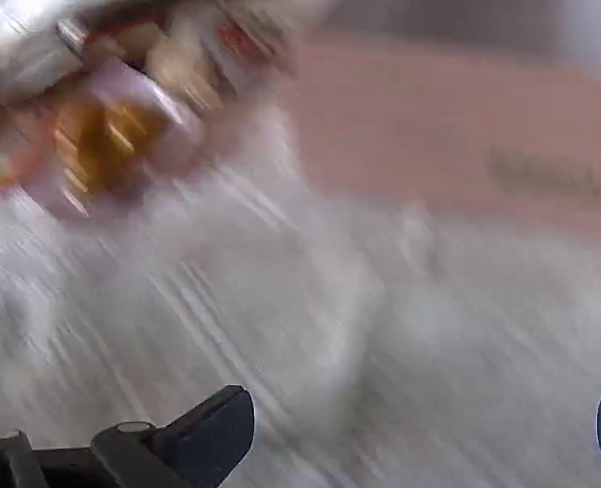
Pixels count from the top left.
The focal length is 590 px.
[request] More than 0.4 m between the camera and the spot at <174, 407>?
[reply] no
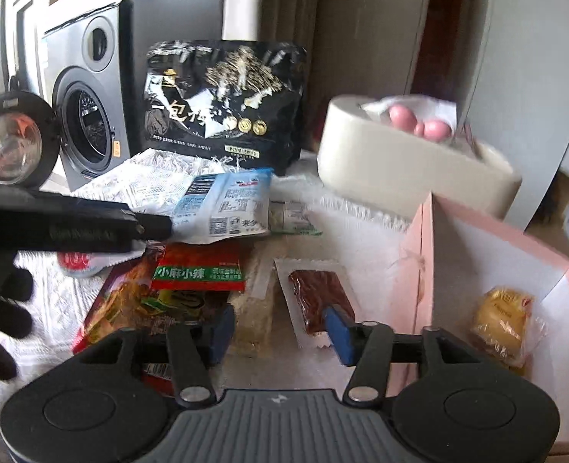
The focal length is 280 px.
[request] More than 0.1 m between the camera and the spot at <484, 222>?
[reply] yes
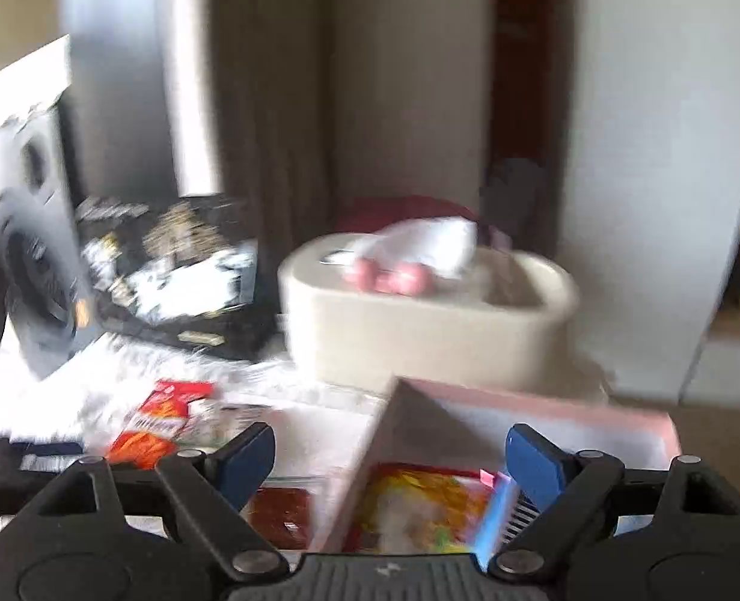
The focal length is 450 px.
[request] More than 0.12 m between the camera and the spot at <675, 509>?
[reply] no
